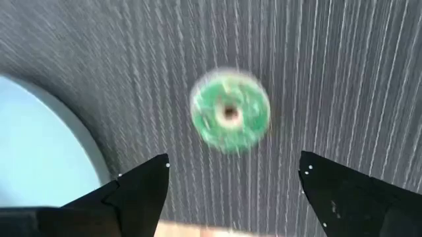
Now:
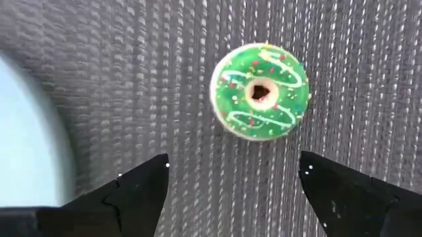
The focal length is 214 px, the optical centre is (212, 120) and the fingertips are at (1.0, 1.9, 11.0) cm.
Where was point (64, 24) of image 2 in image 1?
[73, 58]
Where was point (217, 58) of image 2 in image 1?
[197, 77]
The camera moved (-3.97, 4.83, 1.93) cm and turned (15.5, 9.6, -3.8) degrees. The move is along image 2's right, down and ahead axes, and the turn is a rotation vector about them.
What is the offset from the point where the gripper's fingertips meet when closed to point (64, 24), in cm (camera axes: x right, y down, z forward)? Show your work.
Same point in image 1: (73, 58)
Lens distortion: small
Corrected for the turn = (73, 58) rotated by (-15.5, -9.6, 3.8) degrees = (27, 103)
Parallax in y = 103 - 24 = 79 px
Pixels from centre = 103 - 120 = -17 px
Depth = (focal length · move down - pixels from centre · move ahead) / parallax = (214 · 4.83 - (-17) · 1.93) / 79 = (1033.62 - (-32.81)) / 79 = 1066.43 / 79 = 13.5 cm
Right of the camera ≈ -9.5 cm
Down from the camera ≈ -6.1 cm
From the fingertips = (right, down, depth) - fingertips = (-9.5, -6.1, 13.5) - (1.0, 1.9, 11.0) = (-10.5, -8.0, 2.5) cm
Would the fingertips close on that exact spot? no
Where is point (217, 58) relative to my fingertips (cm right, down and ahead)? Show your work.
Same point in image 1: (197, 77)
Lens distortion: small
Corrected for the turn = (197, 77) rotated by (-15.5, -9.6, 3.8) degrees = (162, 133)
Parallax in y = 133 - 58 = 75 px
Pixels from centre = 133 - 120 = 13 px
Depth = (focal length · move down - pixels from centre · move ahead) / parallax = (214 · 4.83 - 13 · 1.93) / 75 = (1033.62 - 25.09) / 75 = 1008.53 / 75 = 13.4 cm
Right of the camera = (x - centre x) · depth / focal length = (217 - 212) · 13.4 / 214 = 0.3 cm
Down from the camera = (y - centre y) · depth / focal length = (58 - 120) · 13.4 / 214 = -3.9 cm
From the fingertips = (right, down, depth) - fingertips = (0.3, -3.9, 13.4) - (1.0, 1.9, 11.0) = (-0.7, -5.8, 2.4) cm
Would the fingertips close on that exact spot? no
